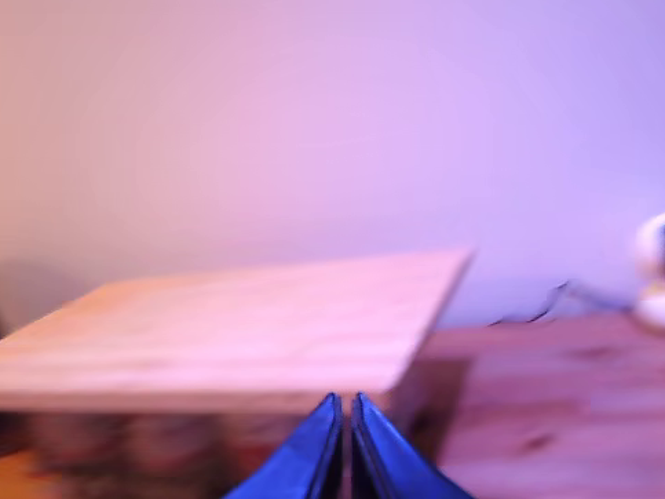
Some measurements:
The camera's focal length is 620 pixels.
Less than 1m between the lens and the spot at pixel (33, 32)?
Yes
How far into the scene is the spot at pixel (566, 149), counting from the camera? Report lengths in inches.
26.8in
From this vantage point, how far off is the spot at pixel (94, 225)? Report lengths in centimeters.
88.9cm
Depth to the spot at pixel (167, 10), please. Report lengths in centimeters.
75.6cm
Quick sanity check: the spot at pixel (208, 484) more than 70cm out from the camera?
No
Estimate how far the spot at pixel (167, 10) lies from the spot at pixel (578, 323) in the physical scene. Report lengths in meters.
0.601m
